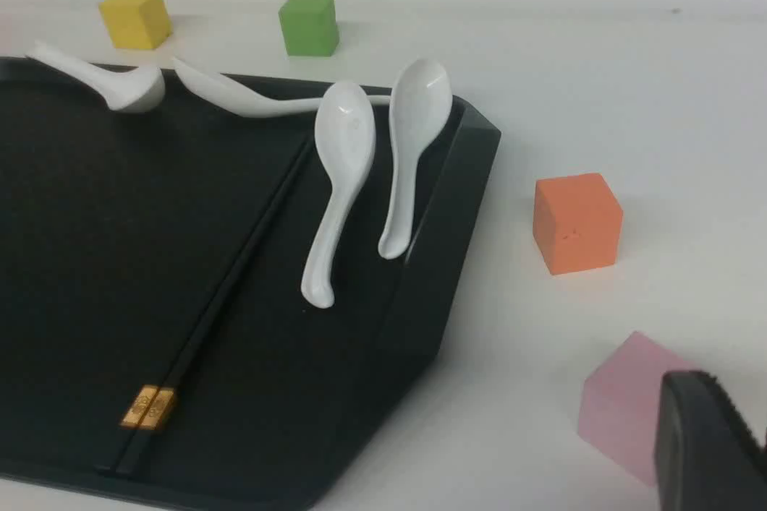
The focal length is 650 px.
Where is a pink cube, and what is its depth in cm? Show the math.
Pixel: (621, 410)
Edge pixels: (610, 458), (653, 340)
Span in the image = √((653 − 610)² + (458 − 340)²) = 126 px
Real span ≈ 4.8 cm
Distance = focal length × real span ÷ span in the image = 650 × 4.8 ÷ 126 = 24.8 cm
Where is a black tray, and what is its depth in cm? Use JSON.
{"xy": [86, 230], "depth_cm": 35.2}
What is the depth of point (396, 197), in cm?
35.2
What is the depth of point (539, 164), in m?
0.40
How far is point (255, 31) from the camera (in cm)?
55.0
